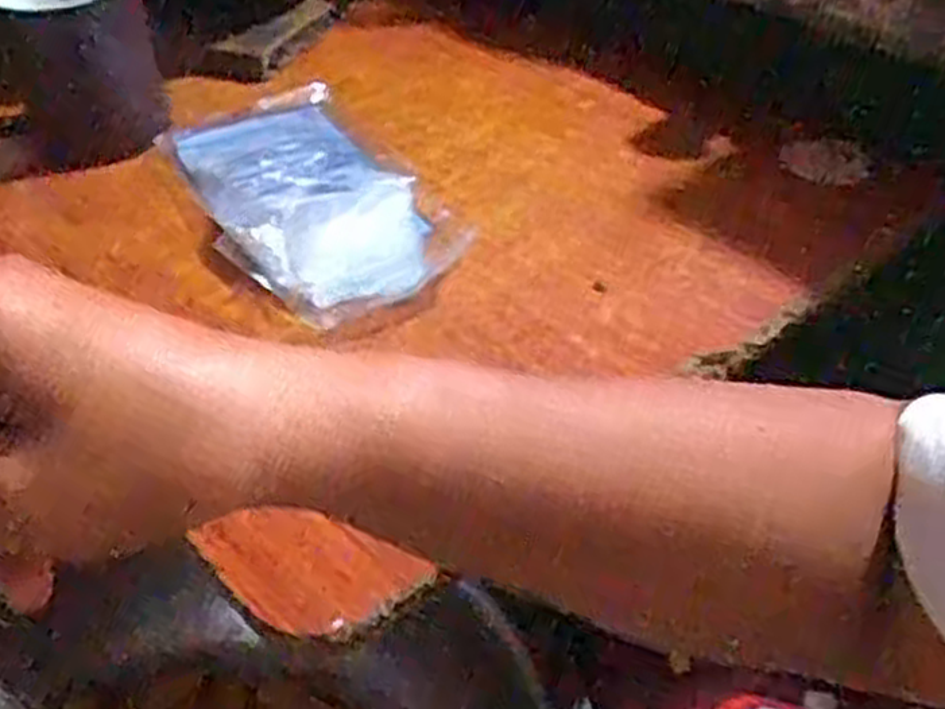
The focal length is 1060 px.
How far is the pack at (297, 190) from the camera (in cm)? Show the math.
Edge pixels: (220, 118), (406, 303)
True size ≈ 14.0 cm
Size in the image = √((406 − 220)² + (303 − 118)²) = 262 px
Distance from the camera = focal length × true size / size in the image = 1060 × 14.0 / 262 = 56.6 cm
